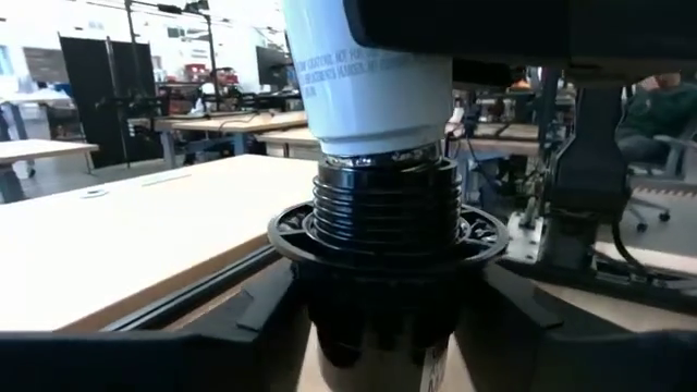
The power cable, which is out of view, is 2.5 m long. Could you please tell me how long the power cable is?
2.5 m
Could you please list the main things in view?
White bulb-like object, black threaded fitting, gripper, tables, office chair, dark partition
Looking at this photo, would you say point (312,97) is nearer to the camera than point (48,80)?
Yes.
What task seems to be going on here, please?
Fitting or removing a bulb at a socket
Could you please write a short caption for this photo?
A close-up wrist-camera view of a white object with printed text seated on a black threaded fitting in a workshop.
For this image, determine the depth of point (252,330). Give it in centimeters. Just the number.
5.7
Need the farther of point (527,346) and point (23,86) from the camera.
point (23,86)
